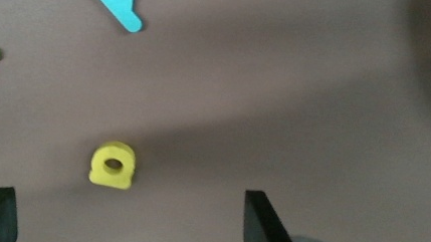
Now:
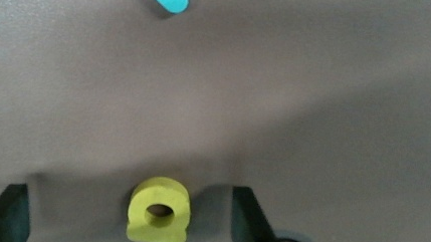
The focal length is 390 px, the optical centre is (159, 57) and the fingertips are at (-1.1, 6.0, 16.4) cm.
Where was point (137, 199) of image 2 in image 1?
[98, 154]
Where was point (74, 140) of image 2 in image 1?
[58, 111]
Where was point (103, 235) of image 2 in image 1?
[73, 178]
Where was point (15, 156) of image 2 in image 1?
[17, 119]
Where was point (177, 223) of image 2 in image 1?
[125, 173]
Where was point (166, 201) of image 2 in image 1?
[118, 157]
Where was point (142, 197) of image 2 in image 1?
[102, 153]
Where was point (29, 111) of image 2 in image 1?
[29, 89]
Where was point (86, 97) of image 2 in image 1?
[69, 83]
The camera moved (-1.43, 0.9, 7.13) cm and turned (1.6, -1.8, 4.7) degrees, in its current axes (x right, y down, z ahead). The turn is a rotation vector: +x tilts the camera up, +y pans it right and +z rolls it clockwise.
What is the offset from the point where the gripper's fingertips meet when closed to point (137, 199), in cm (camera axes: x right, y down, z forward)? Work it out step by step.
Match in image 1: (98, 154)
Lens distortion: small
Without the rotation = (98, 154) rotated by (-1.6, 1.8, -4.7) degrees = (119, 169)
Disparity in y = 169 - 199 = -30 px
Pixels from centre = 169 - 57 = 112 px
Depth = (focal length · move down - pixels from centre · move ahead) / disparity = (390 · 0.9 - 112 · 7.13) / (-30) = (351 - 798.56) / (-30) = -447.56 / (-30) = 14.9 cm
Right of the camera = (x - centre x) · depth / focal length = (137 - 159) · 14.9 / 390 = -0.8 cm
Down from the camera = (y - centre y) · depth / focal length = (199 - 57) · 14.9 / 390 = 5.4 cm
From the fingertips = (right, down, depth) - fingertips = (-0.8, 5.4, 14.9) - (-1.1, 6.0, 16.4) = (0.3, -0.6, -1.5) cm
Between the fingers? yes
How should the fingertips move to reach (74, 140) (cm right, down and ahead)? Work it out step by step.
Match in image 1: (58, 111)
Lens distortion: small
Without the rotation = (58, 111) rotated by (-1.6, 1.8, -4.7) degrees = (76, 129)
Disparity in y = 129 - 140 = -11 px
Pixels from centre = 129 - 57 = 72 px
Depth = (focal length · move down - pixels from centre · move ahead) / disparity = (390 · 0.9 - 72 · 7.13) / (-11) = (351 - 513.36) / (-11) = -162.36 / (-11) = 14.8 cm
Right of the camera = (x - centre x) · depth / focal length = (74 - 159) · 14.8 / 390 = -3.2 cm
Down from the camera = (y - centre y) · depth / focal length = (140 - 57) · 14.8 / 390 = 3.1 cm
From the fingertips = (right, down, depth) - fingertips = (-3.2, 3.1, 14.8) - (-1.1, 6.0, 16.4) = (-2.1, -2.9, -1.6) cm
Between the fingers? no
